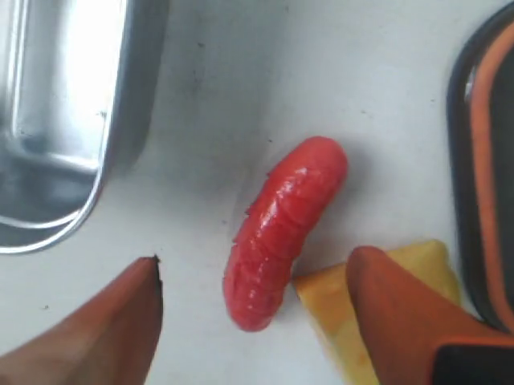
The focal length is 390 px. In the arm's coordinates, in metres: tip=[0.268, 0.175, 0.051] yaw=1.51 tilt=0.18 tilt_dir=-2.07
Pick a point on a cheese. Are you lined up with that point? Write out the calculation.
Cheese: at (322, 290)
Going straight down, the gripper lands at: (274, 232)
Error right in the image ≈ 0.021 m
Error up in the image ≈ -0.027 m
Image right, in the arm's axes = (cos(yaw), sin(yaw)) = (cos(1.51), sin(1.51)) = (0.061, 0.998)
Image up, in the arm's axes = (-sin(yaw), cos(yaw)) = (-0.998, 0.061)
Move = error right * image right + error up * image up = 0.021 * (0.061, 0.998) + (-0.027) * (-0.998, 0.061) = (0.028, 0.019) m
New position = tip + move = (0.268, 0.175) + (0.028, 0.019) = (0.296, 0.194) m
Length of the move = sqrt(0.028^2 + 0.019^2) = 0.034 m
Lined up (within 0.02 m)? 0.034 >= 0.02, so no
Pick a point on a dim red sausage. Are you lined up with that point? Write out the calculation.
Dim red sausage: at (303, 182)
Going straight down, the gripper lands at: (274, 232)
Error right in the image ≈ 0.011 m
Error up in the image ≈ 0.021 m
Image right, in the arm's axes = (cos(yaw), sin(yaw)) = (cos(1.51), sin(1.51)) = (0.061, 0.998)
Image up, in the arm's axes = (-sin(yaw), cos(yaw)) = (-0.998, 0.061)
Move = error right * image right + error up * image up = 0.011 * (0.061, 0.998) + 0.021 * (-0.998, 0.061) = (-0.020, 0.012) m
New position = tip + move = (0.268, 0.175) + (-0.020, 0.012) = (0.248, 0.187) m
Length of the move = sqrt((-0.020)^2 + 0.012^2) = 0.023 m
Lined up (within 0.02 m)? 0.023 >= 0.02, so no
